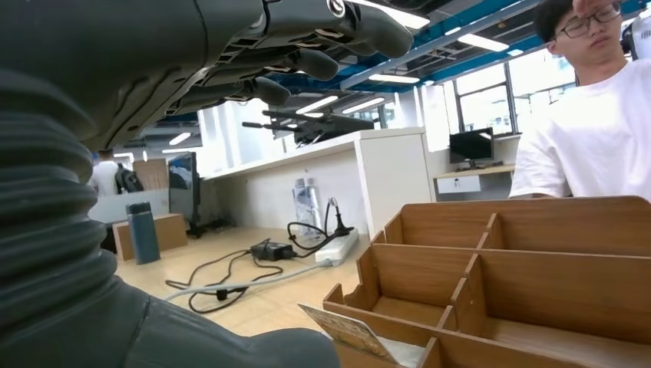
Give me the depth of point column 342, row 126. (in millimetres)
697
